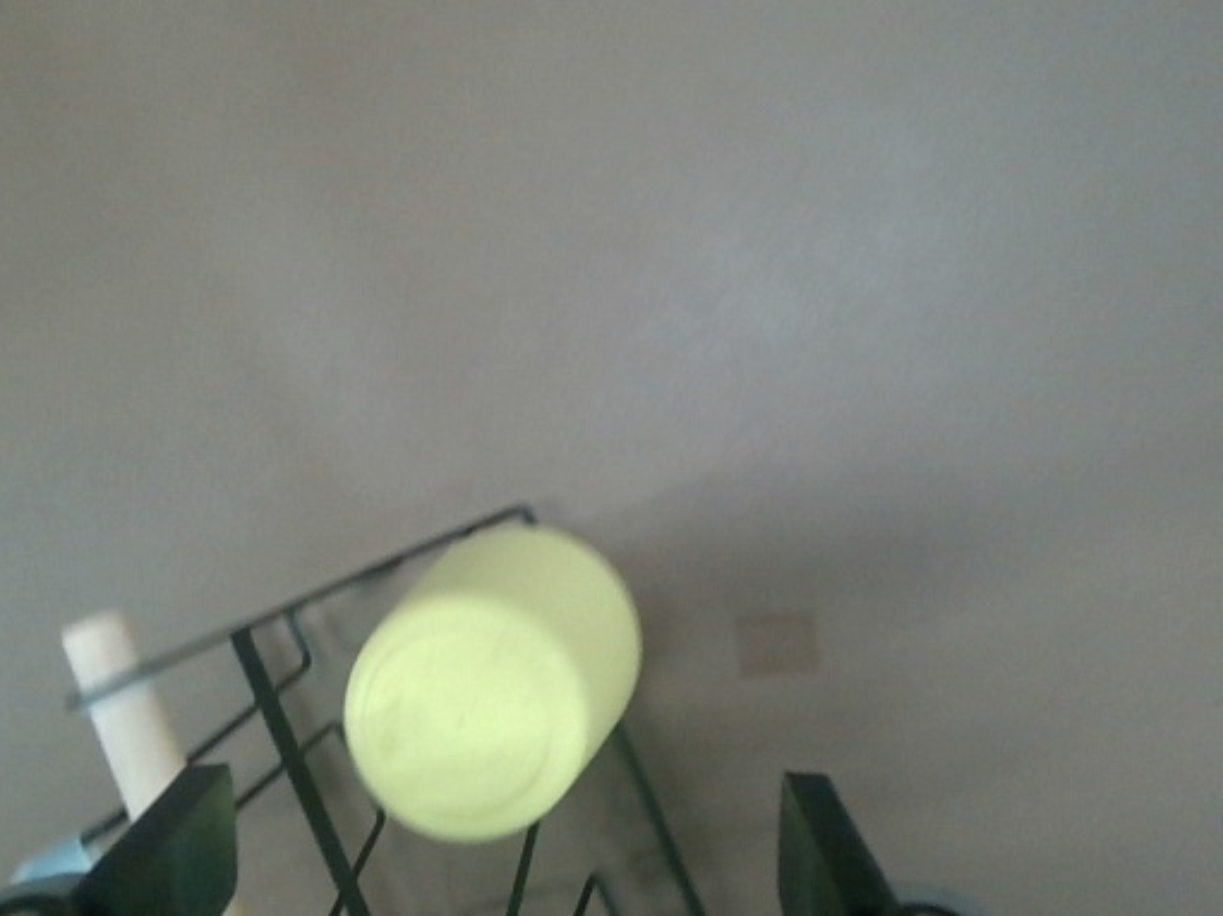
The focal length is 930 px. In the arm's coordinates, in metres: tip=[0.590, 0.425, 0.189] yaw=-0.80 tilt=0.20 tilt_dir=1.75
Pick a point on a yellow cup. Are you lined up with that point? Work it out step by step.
Yellow cup: pixel (492, 682)
Going straight down, the gripper lands at: (554, 730)
Offset right in the image ≈ -0.014 m
Offset up in the image ≈ 0.010 m
Image right, in the arm's axes = (cos(yaw), sin(yaw)) = (cos(-0.80), sin(-0.80)) = (0.697, -0.717)
Image up, in the arm's axes = (-sin(yaw), cos(yaw)) = (0.717, 0.697)
Move = offset right × image right + offset up × image up = -0.014 × (0.697, -0.717) + 0.010 × (0.717, 0.697) = (-0.003, 0.017) m
Goal = tip + move = (0.590, 0.425) + (-0.003, 0.017) = (0.587, 0.442) m
Length of the move = √((-0.003)² + 0.017²) = 0.017 m
Lined up (within 0.02 m)? 0.017 < 0.02, so yes
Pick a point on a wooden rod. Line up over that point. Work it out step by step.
Wooden rod: pixel (140, 734)
Going straight down, the gripper lands at: (554, 730)
Offset right in the image ≈ -0.083 m
Offset up in the image ≈ 0.002 m
Image right, in the arm's axes = (cos(yaw), sin(yaw)) = (cos(-0.80), sin(-0.80)) = (0.697, -0.717)
Image up, in the arm's axes = (-sin(yaw), cos(yaw)) = (0.717, 0.697)
Move = offset right × image right + offset up × image up = -0.083 × (0.697, -0.717) + 0.002 × (0.717, 0.697) = (-0.056, 0.061) m
Goal = tip + move = (0.590, 0.425) + (-0.056, 0.061) = (0.534, 0.486) m
Length of the move = √((-0.056)² + 0.061²) = 0.083 m
Already lined up (within 0.02 m)? 0.083 ≥ 0.02, so no
